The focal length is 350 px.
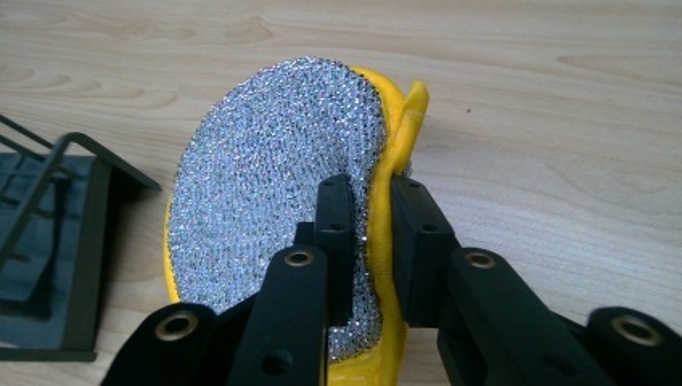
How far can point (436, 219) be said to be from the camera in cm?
8.1

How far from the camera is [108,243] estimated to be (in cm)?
19.3

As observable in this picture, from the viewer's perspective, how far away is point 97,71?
268mm

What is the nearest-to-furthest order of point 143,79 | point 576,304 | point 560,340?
point 560,340 → point 576,304 → point 143,79

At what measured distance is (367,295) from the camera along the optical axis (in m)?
0.093

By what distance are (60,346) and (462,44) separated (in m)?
0.243

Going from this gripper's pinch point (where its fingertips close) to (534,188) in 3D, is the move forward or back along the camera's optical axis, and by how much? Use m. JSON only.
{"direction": "forward", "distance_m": 0.036}

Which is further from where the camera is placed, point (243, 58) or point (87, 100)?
point (87, 100)

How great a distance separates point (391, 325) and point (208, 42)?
23.6cm

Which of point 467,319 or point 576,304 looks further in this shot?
point 576,304

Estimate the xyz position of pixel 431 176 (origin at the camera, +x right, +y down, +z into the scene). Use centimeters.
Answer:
(4.3, -0.8, 16.2)

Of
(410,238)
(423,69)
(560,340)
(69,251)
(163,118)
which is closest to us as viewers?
(560,340)

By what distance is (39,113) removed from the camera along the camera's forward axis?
264 mm

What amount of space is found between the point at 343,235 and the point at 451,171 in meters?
0.100

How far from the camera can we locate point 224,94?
220 millimetres

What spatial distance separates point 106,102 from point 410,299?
0.264 m

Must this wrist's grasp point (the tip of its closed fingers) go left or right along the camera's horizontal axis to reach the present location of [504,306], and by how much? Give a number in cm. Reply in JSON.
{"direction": "right", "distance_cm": 1.9}

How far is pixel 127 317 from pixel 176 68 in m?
0.167

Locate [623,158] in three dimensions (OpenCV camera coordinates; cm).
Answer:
(11.8, -1.5, 14.4)

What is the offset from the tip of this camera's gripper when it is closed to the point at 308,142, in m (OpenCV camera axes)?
(-0.020, -0.026, 0.009)

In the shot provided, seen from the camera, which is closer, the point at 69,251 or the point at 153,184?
the point at 69,251

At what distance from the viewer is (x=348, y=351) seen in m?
0.093

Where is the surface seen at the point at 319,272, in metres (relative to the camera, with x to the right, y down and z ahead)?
(-0.004, 0.015, 0.068)

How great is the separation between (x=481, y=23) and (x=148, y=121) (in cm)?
21.2

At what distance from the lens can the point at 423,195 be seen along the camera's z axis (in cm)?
9.2

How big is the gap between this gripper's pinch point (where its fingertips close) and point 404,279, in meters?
0.032

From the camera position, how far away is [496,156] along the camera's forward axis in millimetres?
158
